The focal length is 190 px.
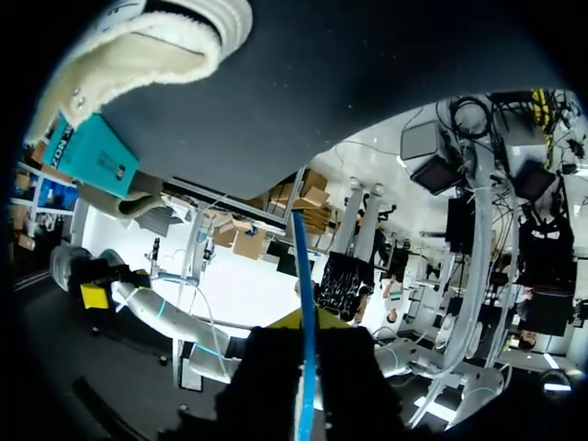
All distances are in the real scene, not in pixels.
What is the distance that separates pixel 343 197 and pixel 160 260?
3048 millimetres

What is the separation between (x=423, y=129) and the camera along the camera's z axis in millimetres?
725

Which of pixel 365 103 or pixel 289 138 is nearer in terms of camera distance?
pixel 365 103

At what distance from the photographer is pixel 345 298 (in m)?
1.697

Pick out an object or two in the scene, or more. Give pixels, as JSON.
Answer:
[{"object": "teal shoebox", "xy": [87, 152]}, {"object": "insole", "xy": [303, 277]}, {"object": "shoe", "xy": [139, 47]}]

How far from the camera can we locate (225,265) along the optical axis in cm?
291.6

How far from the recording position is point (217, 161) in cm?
36.2

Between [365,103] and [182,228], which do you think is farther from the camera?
[182,228]

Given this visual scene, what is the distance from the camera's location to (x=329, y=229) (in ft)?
11.576

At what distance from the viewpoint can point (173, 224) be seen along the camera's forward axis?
258.1cm

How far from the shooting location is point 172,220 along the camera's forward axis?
2.496 m

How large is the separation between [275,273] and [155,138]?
3181mm

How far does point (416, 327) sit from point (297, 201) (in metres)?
5.260

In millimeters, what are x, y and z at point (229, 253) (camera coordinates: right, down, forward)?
(-1254, 293, 2938)

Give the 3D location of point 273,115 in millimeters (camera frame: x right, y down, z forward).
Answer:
(-38, -136, 187)

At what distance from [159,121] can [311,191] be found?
5.552ft

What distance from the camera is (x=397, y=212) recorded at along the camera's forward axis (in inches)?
90.88

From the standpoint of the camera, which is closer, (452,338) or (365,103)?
(365,103)
